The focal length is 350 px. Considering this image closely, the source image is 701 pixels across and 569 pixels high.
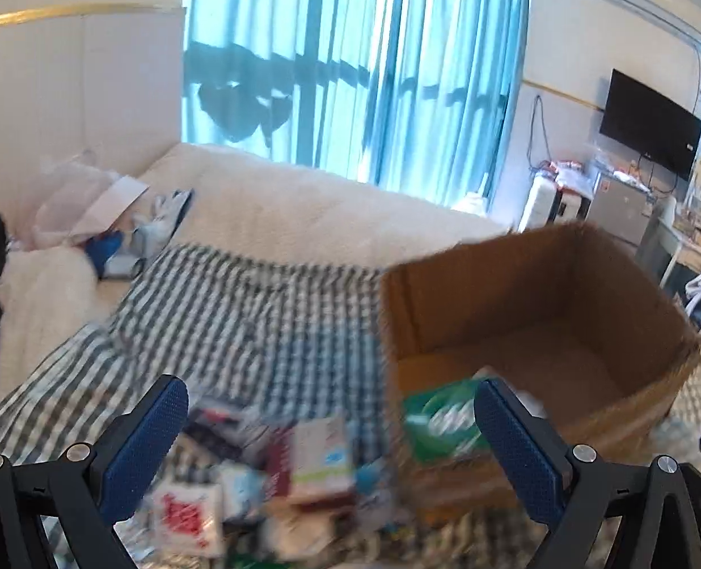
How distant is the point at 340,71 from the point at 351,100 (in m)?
0.237

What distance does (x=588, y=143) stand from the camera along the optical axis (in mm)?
1627

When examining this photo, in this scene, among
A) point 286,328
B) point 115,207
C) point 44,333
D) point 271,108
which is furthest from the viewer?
point 271,108

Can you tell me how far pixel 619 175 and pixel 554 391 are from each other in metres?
1.786

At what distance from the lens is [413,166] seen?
231.2 centimetres

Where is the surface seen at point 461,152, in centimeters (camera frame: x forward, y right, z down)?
(210.9, 73.8, -86.4)

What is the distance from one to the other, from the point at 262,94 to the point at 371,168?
133.9 centimetres

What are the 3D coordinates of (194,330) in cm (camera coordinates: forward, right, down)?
(43.0, -20.6, 6.1)

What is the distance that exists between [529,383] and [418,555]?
0.228 metres

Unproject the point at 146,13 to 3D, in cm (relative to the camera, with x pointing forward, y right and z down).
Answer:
(57.0, -50.5, -69.0)

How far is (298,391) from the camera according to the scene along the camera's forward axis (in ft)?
1.317

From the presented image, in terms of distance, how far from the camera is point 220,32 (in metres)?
0.881

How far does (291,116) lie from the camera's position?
137.0 cm

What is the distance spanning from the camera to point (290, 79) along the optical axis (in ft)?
4.058

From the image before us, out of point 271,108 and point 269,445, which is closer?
point 269,445

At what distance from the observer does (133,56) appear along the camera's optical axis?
2.000ft

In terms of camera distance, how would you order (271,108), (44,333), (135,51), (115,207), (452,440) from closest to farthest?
(452,440) < (44,333) < (115,207) < (135,51) < (271,108)

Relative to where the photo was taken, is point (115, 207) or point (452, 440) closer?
point (452, 440)

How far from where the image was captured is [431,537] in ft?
0.851

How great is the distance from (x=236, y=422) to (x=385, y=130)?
7.493ft

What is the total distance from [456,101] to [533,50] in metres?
0.641

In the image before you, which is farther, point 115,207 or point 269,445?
point 115,207

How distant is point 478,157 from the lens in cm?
208.1
